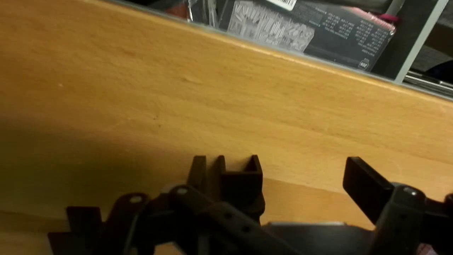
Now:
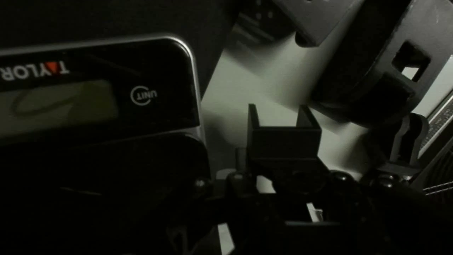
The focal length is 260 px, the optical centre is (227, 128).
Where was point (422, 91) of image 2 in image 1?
out of view
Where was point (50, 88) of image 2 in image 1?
out of view
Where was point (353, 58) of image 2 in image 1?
out of view
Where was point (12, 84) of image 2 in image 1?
out of view
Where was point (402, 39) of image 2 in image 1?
out of view
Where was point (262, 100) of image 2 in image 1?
out of view
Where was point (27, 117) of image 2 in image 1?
out of view
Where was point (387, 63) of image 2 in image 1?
out of view
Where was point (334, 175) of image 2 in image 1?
on the gripper
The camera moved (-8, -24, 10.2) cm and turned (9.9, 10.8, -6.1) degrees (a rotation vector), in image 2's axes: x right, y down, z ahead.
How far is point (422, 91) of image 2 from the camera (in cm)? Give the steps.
In image 1: out of view, so can't triangulate
Estimated depth ≈ 15.6 cm
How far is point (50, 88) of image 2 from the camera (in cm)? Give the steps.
In image 1: out of view, so can't triangulate
Estimated depth ≈ 12.9 cm
